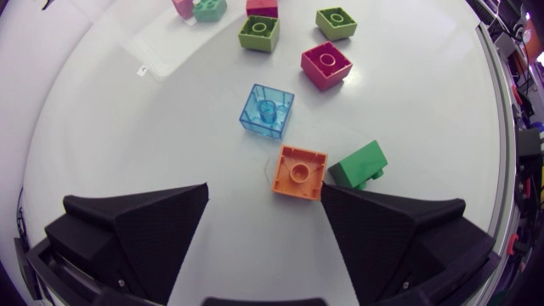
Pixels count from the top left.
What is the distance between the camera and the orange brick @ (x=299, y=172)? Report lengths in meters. 0.125
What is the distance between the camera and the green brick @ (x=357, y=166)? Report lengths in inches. 4.3
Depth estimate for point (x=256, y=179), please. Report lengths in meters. 0.144
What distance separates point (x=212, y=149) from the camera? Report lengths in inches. 6.1
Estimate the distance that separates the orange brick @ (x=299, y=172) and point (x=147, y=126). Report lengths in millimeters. 150
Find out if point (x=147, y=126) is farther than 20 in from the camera Nope
